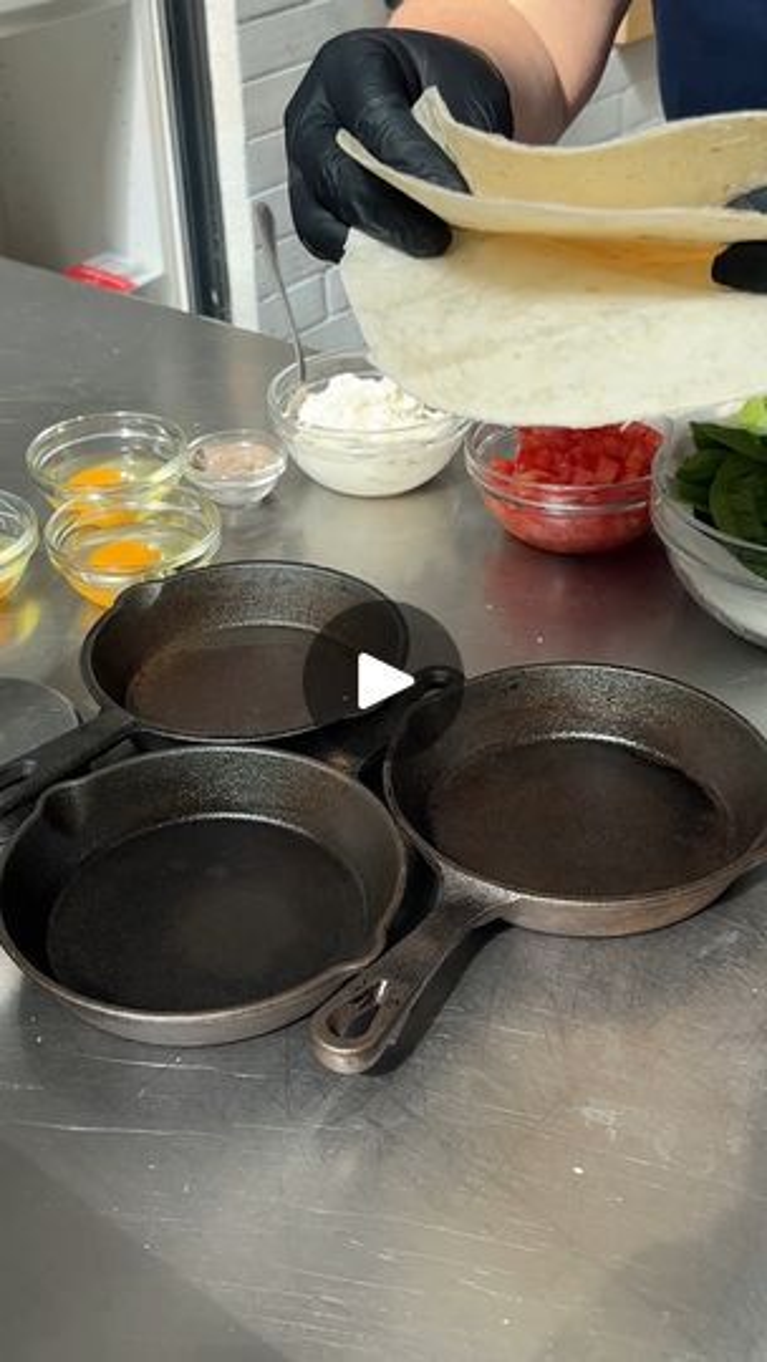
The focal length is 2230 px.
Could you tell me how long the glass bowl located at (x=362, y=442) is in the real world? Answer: A ruler laid along the glass bowl located at (x=362, y=442) would read about 11 centimetres.
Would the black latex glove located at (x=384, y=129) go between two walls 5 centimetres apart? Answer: No.
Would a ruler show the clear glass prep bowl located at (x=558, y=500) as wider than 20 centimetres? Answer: No.
